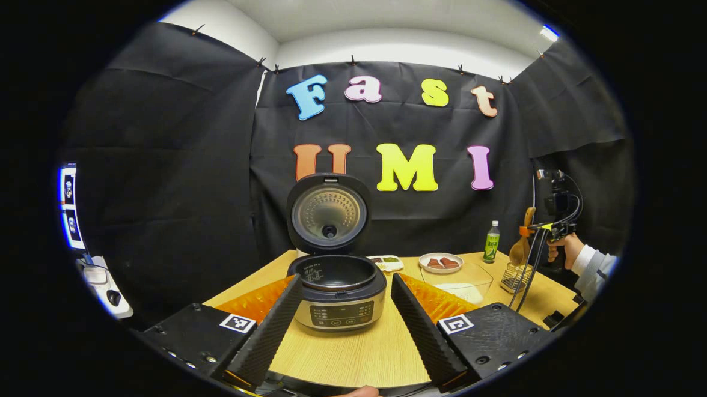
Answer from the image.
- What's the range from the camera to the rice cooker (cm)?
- 31.6 cm
